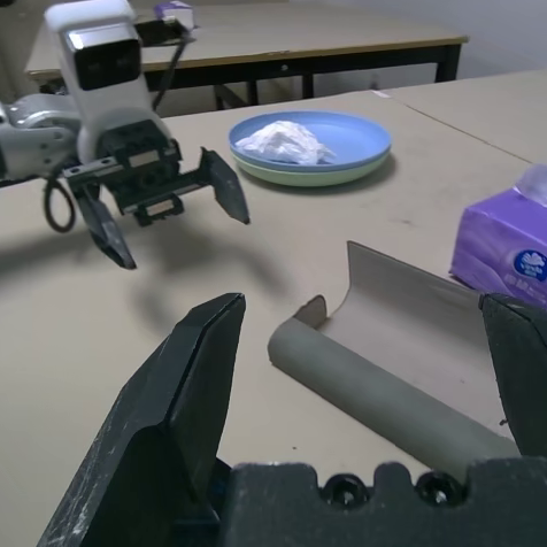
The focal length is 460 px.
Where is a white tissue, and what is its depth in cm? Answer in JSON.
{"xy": [282, 141], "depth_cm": 50.0}
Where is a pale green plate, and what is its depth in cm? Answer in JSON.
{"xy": [282, 178], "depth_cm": 47.4}
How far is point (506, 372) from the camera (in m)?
0.11
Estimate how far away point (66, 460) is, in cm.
22.7
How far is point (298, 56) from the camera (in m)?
1.20
